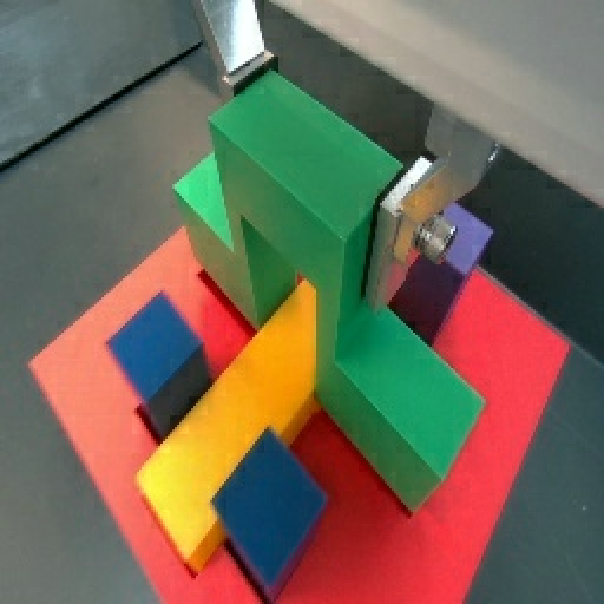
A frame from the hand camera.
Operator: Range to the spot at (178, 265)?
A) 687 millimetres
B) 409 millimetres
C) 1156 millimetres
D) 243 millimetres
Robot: D
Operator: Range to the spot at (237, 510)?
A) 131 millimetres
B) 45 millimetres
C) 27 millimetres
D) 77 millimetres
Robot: A
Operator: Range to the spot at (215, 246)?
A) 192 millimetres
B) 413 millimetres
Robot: A
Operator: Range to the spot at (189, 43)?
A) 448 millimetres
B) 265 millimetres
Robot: A
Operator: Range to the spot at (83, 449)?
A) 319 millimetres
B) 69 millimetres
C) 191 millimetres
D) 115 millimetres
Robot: C
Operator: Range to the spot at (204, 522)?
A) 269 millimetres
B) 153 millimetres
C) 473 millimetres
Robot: B
